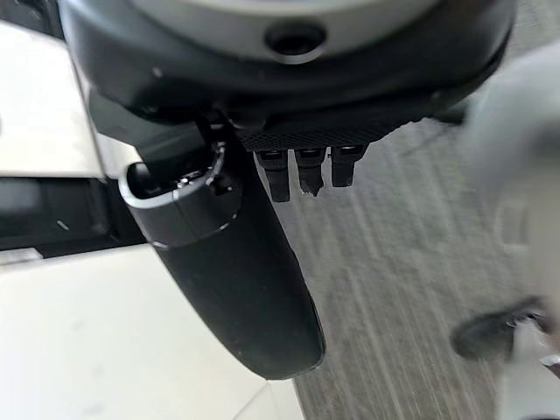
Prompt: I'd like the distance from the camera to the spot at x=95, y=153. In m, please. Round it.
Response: 0.45 meters

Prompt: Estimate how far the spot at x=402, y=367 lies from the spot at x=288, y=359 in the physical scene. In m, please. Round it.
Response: 0.57 meters

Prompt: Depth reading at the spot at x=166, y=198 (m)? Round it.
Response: 0.06 meters

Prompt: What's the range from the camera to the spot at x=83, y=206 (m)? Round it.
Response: 0.42 meters

